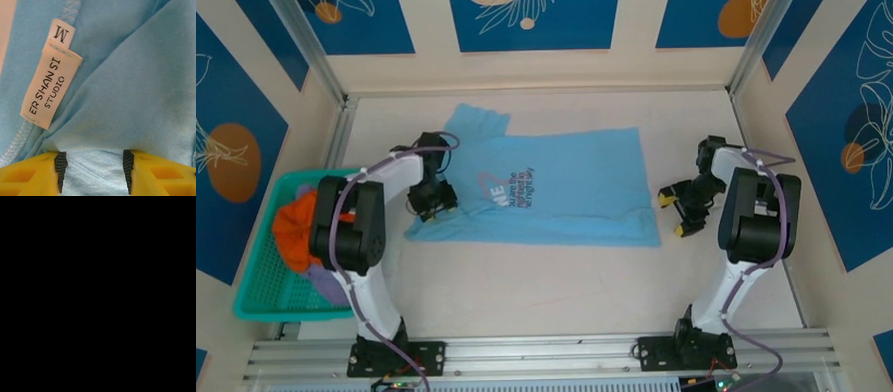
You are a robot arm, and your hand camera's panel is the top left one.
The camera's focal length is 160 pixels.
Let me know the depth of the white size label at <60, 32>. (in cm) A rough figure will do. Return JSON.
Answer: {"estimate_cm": 7}
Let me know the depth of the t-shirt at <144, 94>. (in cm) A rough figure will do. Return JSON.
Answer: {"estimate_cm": 8}
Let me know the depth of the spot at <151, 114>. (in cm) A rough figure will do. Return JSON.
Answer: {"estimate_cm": 8}
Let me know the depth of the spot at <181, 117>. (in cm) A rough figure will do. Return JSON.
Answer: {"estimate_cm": 8}
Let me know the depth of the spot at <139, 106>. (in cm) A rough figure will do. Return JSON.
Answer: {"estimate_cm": 8}
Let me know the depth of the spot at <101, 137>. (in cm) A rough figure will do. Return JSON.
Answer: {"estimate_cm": 8}
